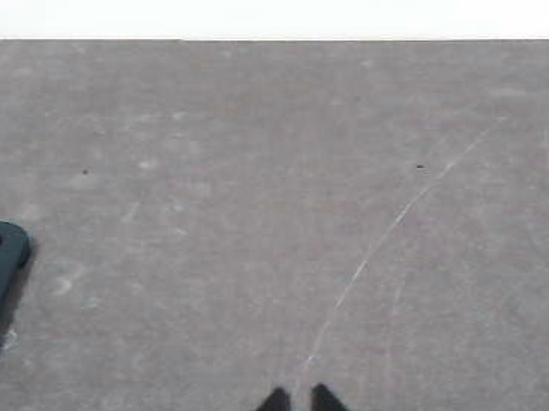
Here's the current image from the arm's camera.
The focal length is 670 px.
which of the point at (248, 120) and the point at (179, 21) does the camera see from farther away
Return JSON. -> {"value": "point at (179, 21)"}
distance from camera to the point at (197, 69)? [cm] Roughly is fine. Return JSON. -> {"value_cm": 63}
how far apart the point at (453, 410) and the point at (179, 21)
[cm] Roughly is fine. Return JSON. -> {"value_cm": 53}
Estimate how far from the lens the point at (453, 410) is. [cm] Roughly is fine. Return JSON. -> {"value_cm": 27}
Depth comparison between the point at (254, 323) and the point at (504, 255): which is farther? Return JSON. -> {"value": "point at (504, 255)"}
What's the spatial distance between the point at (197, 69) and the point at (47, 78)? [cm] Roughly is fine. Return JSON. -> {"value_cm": 13}
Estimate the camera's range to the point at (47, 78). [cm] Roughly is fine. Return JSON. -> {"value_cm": 60}
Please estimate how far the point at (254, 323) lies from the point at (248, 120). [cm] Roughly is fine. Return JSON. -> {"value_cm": 24}
